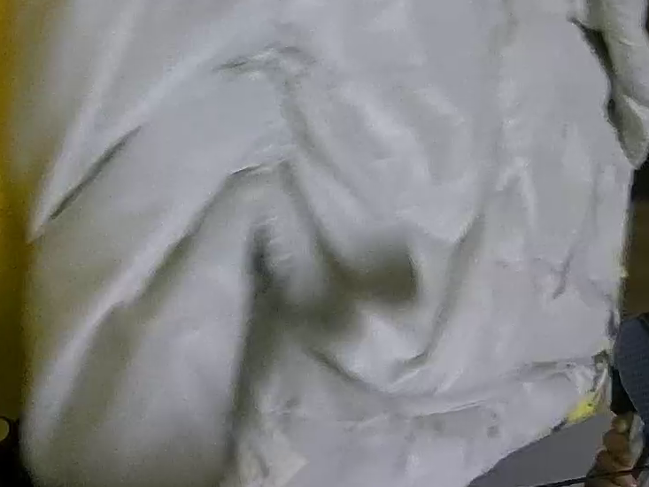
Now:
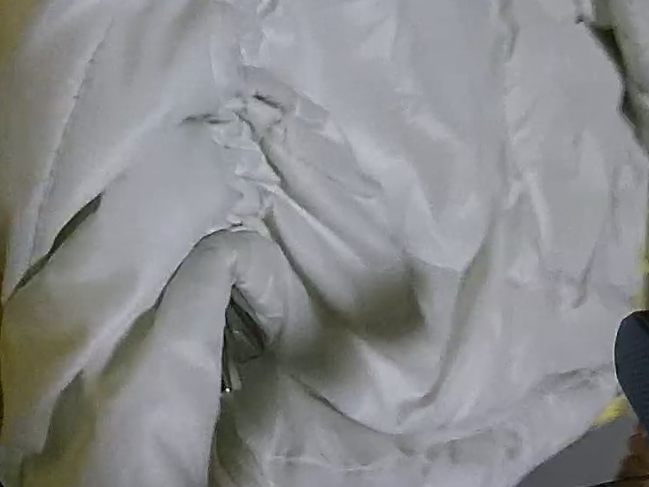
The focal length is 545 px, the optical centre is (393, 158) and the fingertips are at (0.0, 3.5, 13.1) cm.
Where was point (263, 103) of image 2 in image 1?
[291, 57]
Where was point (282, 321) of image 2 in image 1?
[290, 268]
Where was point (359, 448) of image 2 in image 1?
[352, 409]
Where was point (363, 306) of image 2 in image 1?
[363, 265]
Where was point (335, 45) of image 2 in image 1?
[356, 13]
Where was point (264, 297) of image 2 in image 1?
[277, 241]
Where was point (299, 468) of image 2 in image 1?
[295, 421]
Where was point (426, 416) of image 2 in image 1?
[416, 379]
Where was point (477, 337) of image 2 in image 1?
[466, 311]
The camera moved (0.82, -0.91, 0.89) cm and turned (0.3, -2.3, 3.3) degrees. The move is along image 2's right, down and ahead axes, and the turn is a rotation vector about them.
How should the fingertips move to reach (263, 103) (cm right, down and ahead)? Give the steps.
Same point in image 1: (291, 57)
Lens distortion: small
Without the rotation = (291, 57) rotated by (-0.3, 2.3, -3.3) degrees = (308, 66)
Disparity in x = 308 - 263 = 45 px
Pixels from centre = 308 - 393 = -85 px
Depth = (focal length · move right - pixels from centre · move ahead) / disparity = (545 · 0.82 - (-85) · 0.89) / 45 = (446.9 - (-75.65)) / 45 = 522.55 / 45 = 11.6 cm
Right of the camera = (x - centre x) · depth / focal length = (263 - 393) · 11.6 / 545 = -2.8 cm
Down from the camera = (y - centre y) · depth / focal length = (103 - 158) · 11.6 / 545 = -1.2 cm
From the fingertips = (right, down, depth) - fingertips = (-2.8, -1.2, 11.6) - (0.0, 3.5, 13.1) = (-2.8, -4.7, -1.5) cm
Between the fingers? no
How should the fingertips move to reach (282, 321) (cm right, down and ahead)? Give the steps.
Same point in image 1: (290, 268)
Lens distortion: too large to triangulate
Estimated depth ≈ 12.0 cm
Right of the camera ≈ -2.6 cm
Down from the camera ≈ 3.8 cm
From the fingertips = (right, down, depth) - fingertips = (-2.6, 3.8, 12.0) - (0.0, 3.5, 13.1) = (-2.6, 0.3, -1.1) cm
Between the fingers? maybe
